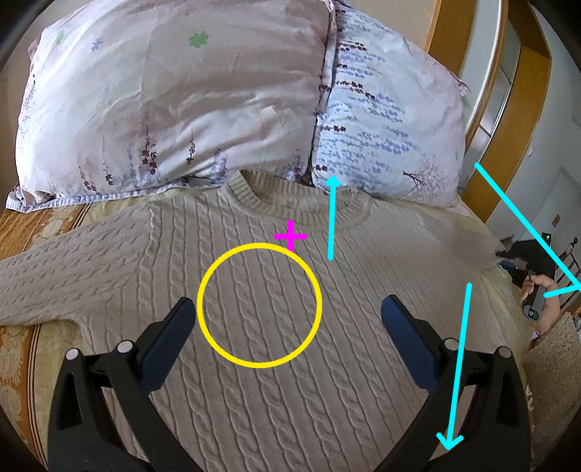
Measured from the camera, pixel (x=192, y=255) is twenty centimetres away.
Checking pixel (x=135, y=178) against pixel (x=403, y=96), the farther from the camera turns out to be pixel (x=403, y=96).
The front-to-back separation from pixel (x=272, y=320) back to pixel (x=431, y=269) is nine centimetres.
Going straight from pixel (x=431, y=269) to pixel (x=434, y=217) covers sixteen centimetres.
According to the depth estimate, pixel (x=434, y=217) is thirty-seven centimetres from the camera.
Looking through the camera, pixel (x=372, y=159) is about thirty-two centimetres away.
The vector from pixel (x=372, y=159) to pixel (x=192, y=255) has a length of twenty-nine centimetres.
